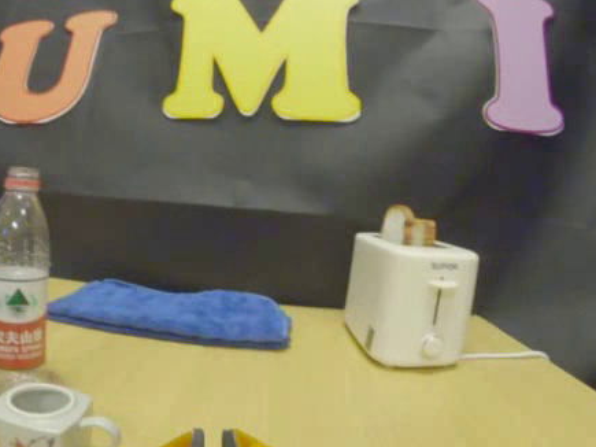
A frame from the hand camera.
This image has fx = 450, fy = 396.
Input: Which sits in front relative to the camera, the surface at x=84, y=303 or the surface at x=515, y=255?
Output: The surface at x=84, y=303.
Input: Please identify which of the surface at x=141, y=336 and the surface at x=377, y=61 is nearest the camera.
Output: The surface at x=141, y=336.
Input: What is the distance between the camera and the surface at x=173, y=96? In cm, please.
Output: Approx. 77.3 cm.
